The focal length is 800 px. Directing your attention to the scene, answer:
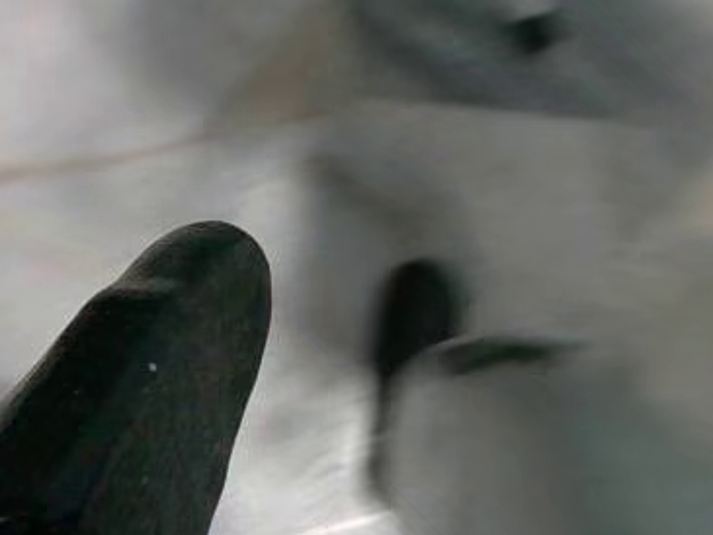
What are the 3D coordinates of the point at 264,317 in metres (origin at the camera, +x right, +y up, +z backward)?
(-0.012, -0.006, -0.107)

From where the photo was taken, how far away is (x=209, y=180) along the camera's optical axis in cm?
63.5

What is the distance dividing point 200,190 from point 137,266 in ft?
1.831

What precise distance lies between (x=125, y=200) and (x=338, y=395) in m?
0.223

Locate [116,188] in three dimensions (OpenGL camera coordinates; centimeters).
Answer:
(-18.3, 6.2, -63.3)

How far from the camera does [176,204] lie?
633mm

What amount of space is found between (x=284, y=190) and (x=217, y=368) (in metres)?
0.555

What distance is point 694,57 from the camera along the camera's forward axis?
70.3 centimetres

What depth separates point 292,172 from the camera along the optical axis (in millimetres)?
639

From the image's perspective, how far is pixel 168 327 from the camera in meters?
0.077

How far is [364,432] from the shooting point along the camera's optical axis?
0.626 meters

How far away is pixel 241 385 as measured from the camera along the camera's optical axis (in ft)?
0.322

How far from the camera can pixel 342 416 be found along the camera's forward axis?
626 millimetres

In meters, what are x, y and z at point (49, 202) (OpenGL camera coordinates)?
(-0.231, 0.051, -0.632)

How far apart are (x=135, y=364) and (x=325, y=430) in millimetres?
567

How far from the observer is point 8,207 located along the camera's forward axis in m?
0.633
